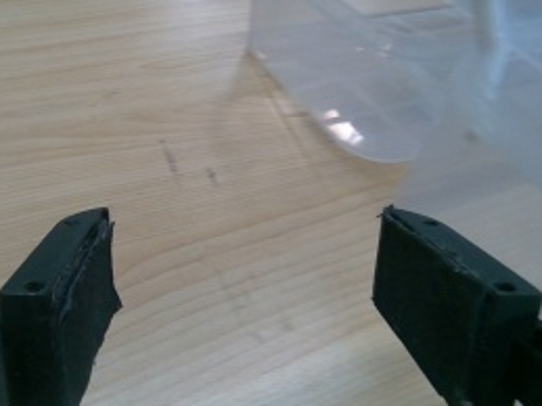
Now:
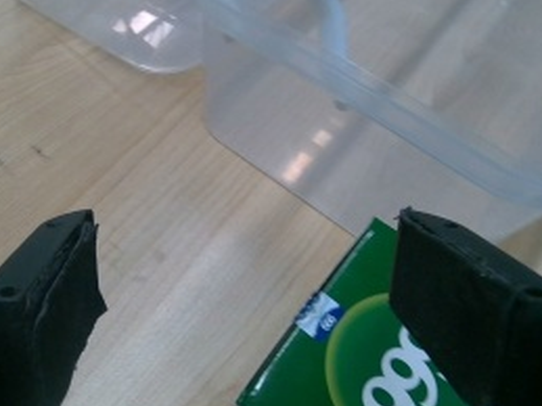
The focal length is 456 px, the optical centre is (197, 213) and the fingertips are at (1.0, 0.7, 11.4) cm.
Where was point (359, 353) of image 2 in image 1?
out of view
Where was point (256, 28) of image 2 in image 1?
[520, 136]
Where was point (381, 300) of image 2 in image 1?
out of view
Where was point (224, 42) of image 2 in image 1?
[464, 141]
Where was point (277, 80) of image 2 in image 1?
[513, 200]
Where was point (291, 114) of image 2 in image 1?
[512, 241]
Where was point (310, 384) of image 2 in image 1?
out of view
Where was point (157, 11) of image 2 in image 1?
[372, 106]
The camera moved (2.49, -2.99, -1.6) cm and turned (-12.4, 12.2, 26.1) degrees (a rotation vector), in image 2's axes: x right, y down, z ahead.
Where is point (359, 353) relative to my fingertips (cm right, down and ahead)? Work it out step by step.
Match in image 1: out of view, so can't triangulate
Depth ≈ 14.6 cm
Right of the camera = (x - centre x) · depth / focal length = (359 - 197) · 14.6 / 456 = 5.2 cm
Down from the camera = (y - centre y) · depth / focal length = (353 - 213) · 14.6 / 456 = 4.5 cm
From the fingertips = (right, down, depth) - fingertips = (5.2, 4.5, 14.6) - (1.0, 0.7, 11.4) = (4.2, 3.8, 3.2) cm
If I closed now, would that point be between the fingertips? no
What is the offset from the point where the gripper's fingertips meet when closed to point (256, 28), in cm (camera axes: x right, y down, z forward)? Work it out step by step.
Match in image 1: (520, 136)
Lens distortion: small
Corrected for the turn = (520, 136) rotated by (12.4, -12.2, -26.1) degrees = (331, -68)
Disparity in y = -68 - 28 = -96 px
Pixels from centre = -68 - 213 = -281 px
Depth = (focal length · move down - pixels from centre · move ahead) / disparity = (456 · (-2.99) - (-281) · (-1.6)) / (-96) = (-1363.44 - 449.6) / (-96) = -1813.04 / (-96) = 18.9 cm
Right of the camera = (x - centre x) · depth / focal length = (256 - 197) · 18.9 / 456 = 2.4 cm
Down from the camera = (y - centre y) · depth / focal length = (28 - 213) · 18.9 / 456 = -7.7 cm
From the fingertips = (right, down, depth) - fingertips = (2.4, -7.7, 18.9) - (1.0, 0.7, 11.4) = (1.4, -8.4, 7.5) cm
If I closed now, would that point be between the fingertips? no
